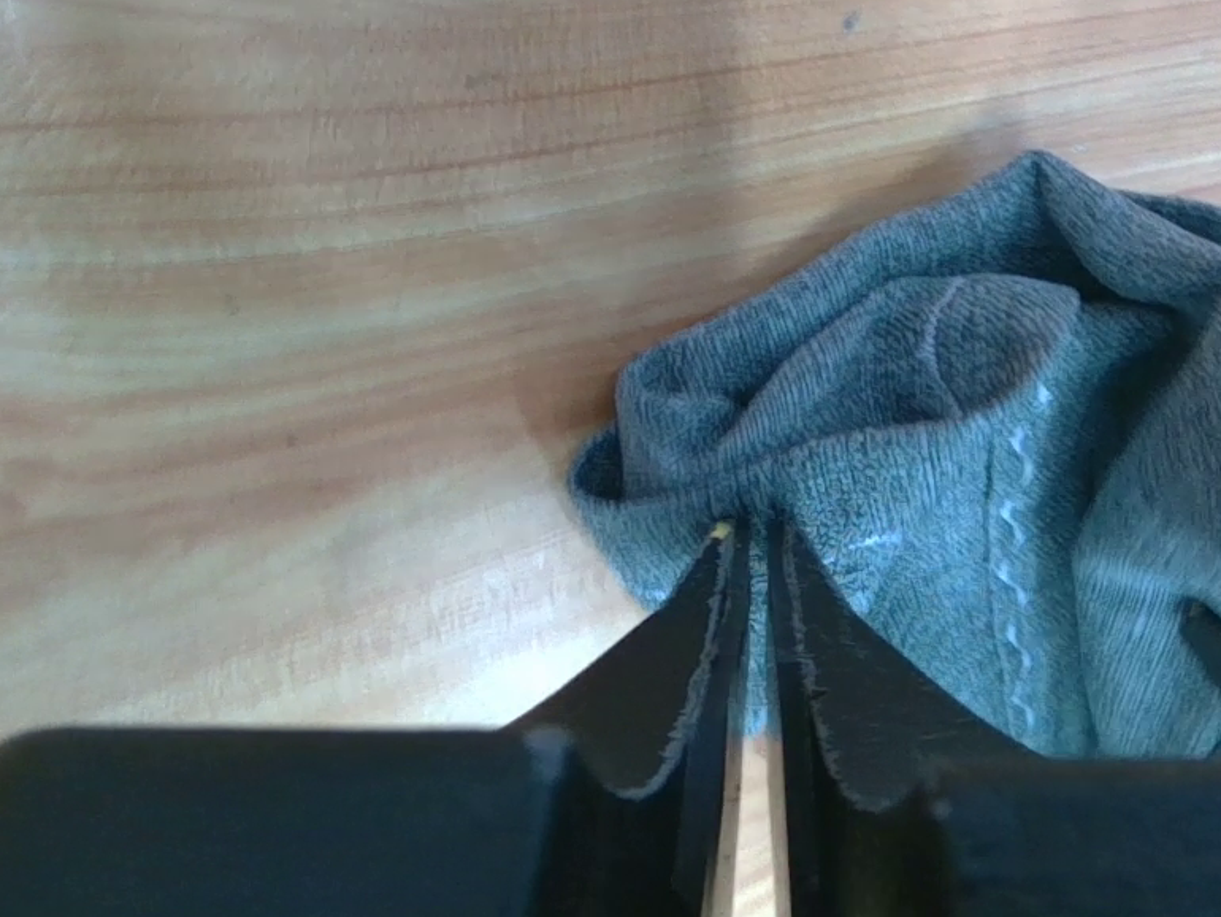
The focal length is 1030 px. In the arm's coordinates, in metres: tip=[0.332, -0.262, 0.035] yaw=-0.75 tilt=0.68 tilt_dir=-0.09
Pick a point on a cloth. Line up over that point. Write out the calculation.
Cloth: at (1090, 416)
Where the gripper would land: (678, 479)
Offset right in the picture ≈ 0.058 m
Offset up in the picture ≈ 0.010 m
Picture right, in the arm's axes = (cos(yaw), sin(yaw)) = (cos(-0.75), sin(-0.75)) = (0.732, -0.682)
Picture up, in the arm's axes = (-sin(yaw), cos(yaw)) = (0.682, 0.732)
Move = offset right × picture right + offset up × picture up = 0.058 × (0.732, -0.682) + 0.010 × (0.682, 0.732) = (0.049, -0.032) m
Goal = tip + move = (0.332, -0.262) + (0.049, -0.032) = (0.381, -0.294) m
Length of the move = √(0.049² + (-0.032)²) = 0.059 m
Lined up before the move (within 0.02 m)? 0.059 ≥ 0.02, so no
